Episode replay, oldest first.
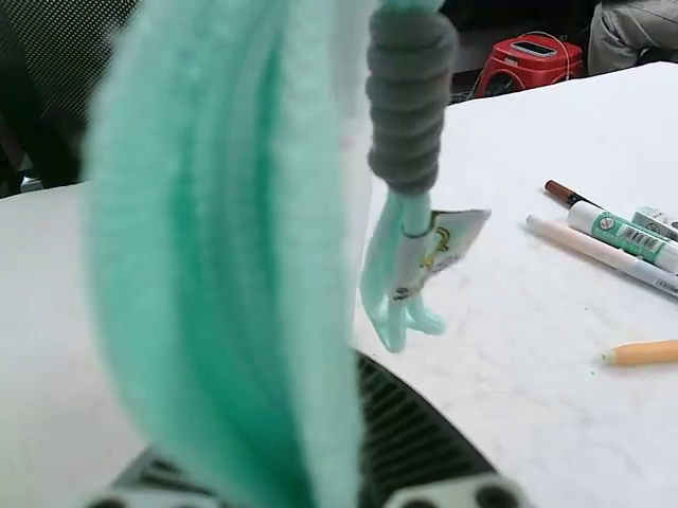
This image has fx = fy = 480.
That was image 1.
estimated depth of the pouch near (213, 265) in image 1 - 12.6 cm.
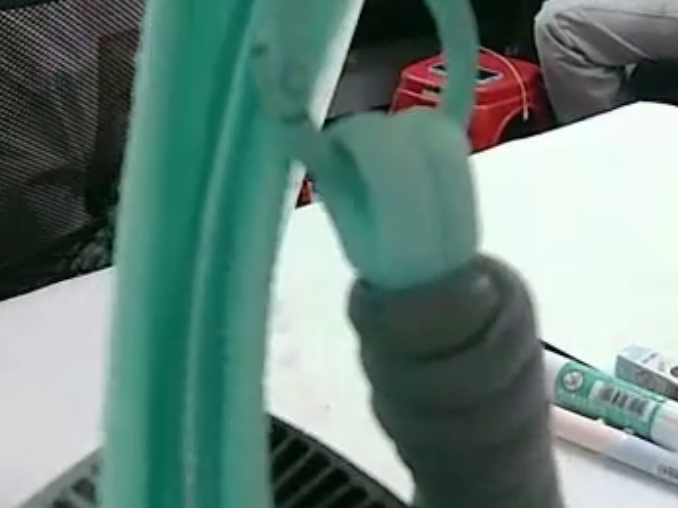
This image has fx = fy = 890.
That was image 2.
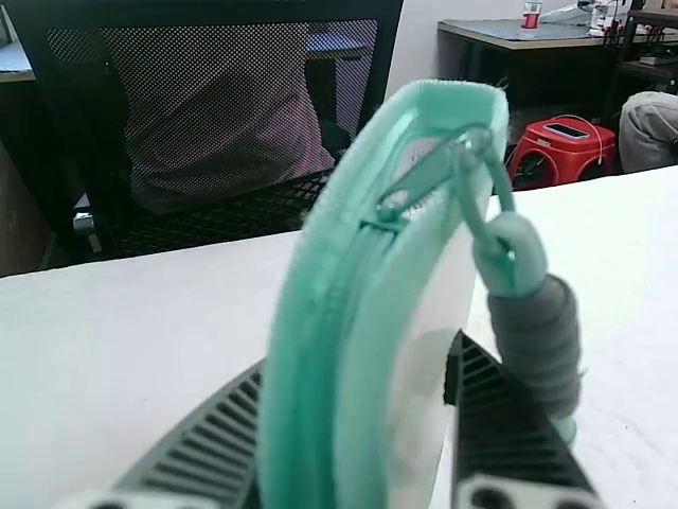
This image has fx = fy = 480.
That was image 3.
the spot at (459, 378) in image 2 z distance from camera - 8.7 cm.
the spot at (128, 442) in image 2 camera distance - 8.7 cm.
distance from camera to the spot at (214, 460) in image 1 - 11.8 cm.
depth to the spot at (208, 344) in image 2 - 8.6 cm.
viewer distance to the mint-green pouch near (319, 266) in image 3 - 7.4 cm.
